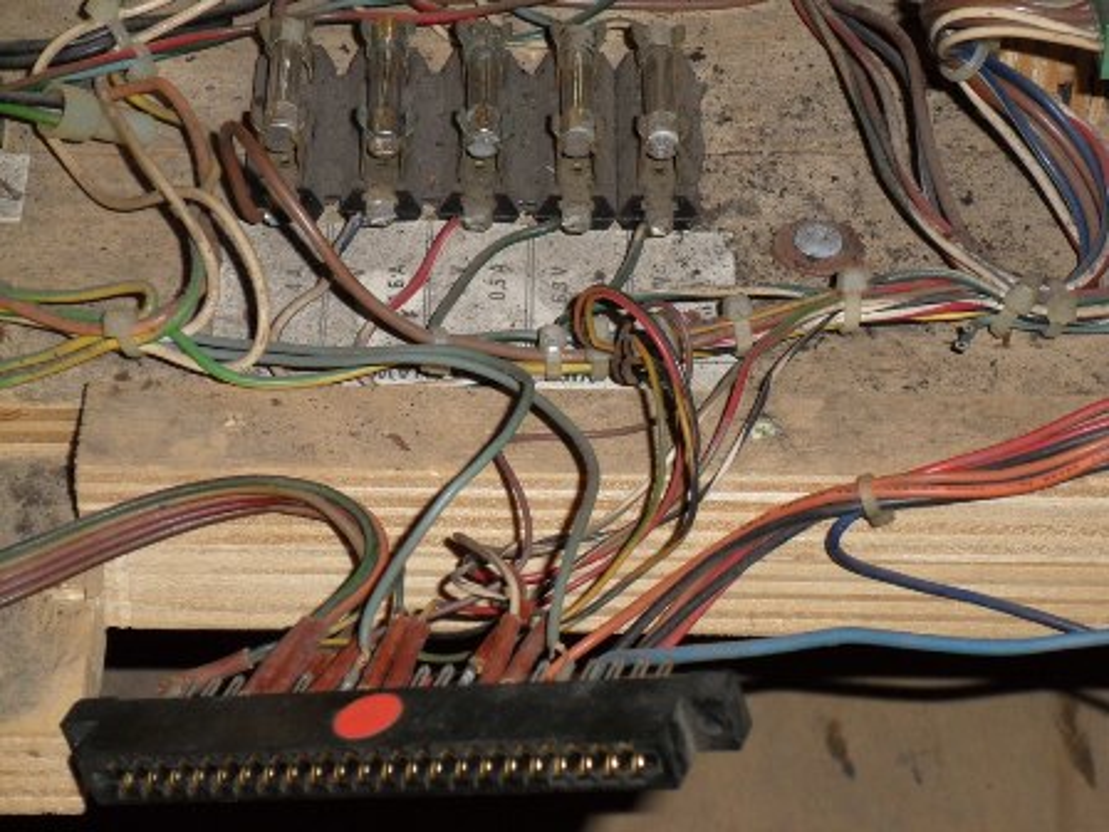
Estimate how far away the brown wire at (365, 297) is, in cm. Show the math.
Endpoints: (222, 123), (546, 366)
Actual size ≈ 7.2 cm
Size in the image = sqrt((546 - 222)^2 + (366 - 123)^2) = 405 px
Focal length ≈ 3740 px
Distance = focal length * actual size / size in the image = 3740 * 7.2 / 405 = 66.5 cm
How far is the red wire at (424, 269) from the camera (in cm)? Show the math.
Endpoints: (459, 218), (394, 310)
Actual size ≈ 2.0 cm
Size in the image = sqrt((459 - 394)^2 + (310 - 218)^2) = 113 px
Distance = focal length * actual size / size in the image = 3740 * 2.0 / 113 = 66.2 cm
